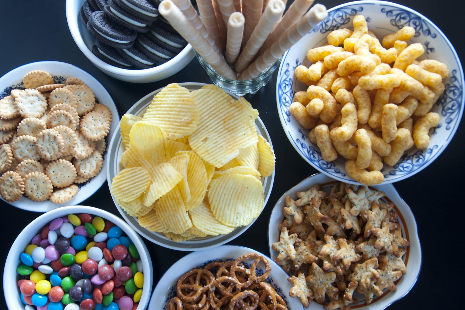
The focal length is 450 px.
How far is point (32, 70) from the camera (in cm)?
45.0
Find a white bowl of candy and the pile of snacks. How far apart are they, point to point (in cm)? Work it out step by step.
White bowl of candy: pixel (75, 281), depth ≈ 45.9 cm
Pile of snacks: pixel (368, 98), depth ≈ 39.3 cm
Offset across the image ≈ 32.2 cm
Depth offset = 45.9 − 39.3 = 6.6 cm
Total distance = √(offset across the image² + depth offset²) = √(32.2² + 6.6²) = 32.9 cm
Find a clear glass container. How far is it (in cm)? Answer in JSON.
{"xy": [239, 84], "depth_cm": 40.5}
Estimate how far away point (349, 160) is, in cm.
41.4
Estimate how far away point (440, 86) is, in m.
0.383
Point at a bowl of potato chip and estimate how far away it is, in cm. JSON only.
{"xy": [190, 165], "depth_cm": 41.1}
